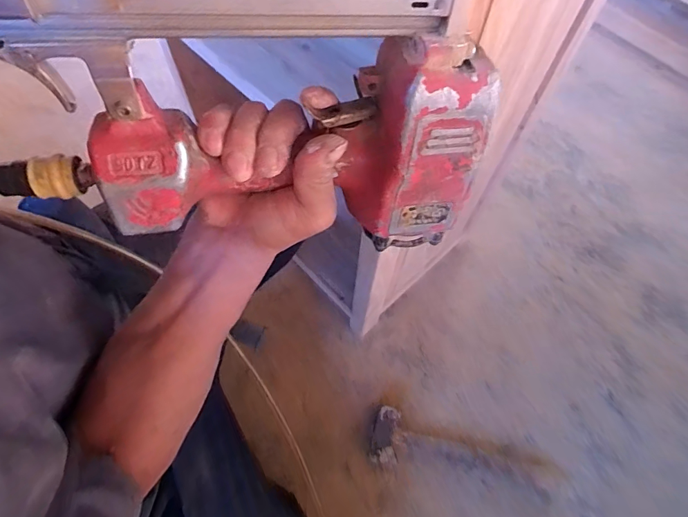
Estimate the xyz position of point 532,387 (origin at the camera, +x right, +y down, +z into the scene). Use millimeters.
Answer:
(359, 245, 782)

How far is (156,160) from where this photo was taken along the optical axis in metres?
0.23

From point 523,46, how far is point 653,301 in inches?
28.90

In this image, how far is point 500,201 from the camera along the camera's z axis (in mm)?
957

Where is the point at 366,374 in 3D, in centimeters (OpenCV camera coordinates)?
(4.5, 22.6, 81.1)

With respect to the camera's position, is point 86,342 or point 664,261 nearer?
point 86,342

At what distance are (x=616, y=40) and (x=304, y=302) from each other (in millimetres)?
1329

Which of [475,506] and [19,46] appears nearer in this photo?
[19,46]

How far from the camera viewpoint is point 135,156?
23.2cm

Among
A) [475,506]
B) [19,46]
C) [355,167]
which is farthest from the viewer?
[475,506]

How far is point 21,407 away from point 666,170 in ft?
4.42

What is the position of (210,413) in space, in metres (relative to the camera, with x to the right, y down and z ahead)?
(-0.173, 0.200, 0.542)

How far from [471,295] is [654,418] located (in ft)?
1.27

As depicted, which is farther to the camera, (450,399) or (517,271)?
(517,271)

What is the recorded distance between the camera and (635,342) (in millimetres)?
828

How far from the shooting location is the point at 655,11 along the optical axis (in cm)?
136.0

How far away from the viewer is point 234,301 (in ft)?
1.05

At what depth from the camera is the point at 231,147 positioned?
247 millimetres

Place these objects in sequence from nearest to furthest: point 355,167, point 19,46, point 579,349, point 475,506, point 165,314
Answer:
1. point 19,46
2. point 355,167
3. point 165,314
4. point 475,506
5. point 579,349

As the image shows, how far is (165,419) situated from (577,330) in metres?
0.81

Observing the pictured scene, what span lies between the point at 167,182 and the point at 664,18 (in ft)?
5.91

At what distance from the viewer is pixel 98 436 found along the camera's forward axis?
12.36 inches

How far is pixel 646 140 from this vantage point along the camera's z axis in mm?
1103
